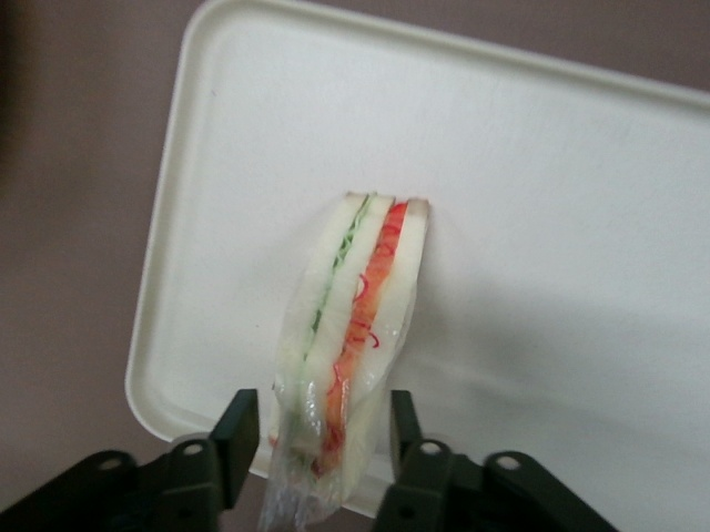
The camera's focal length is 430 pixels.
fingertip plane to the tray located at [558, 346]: 70 mm.
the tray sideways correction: 121 mm right.
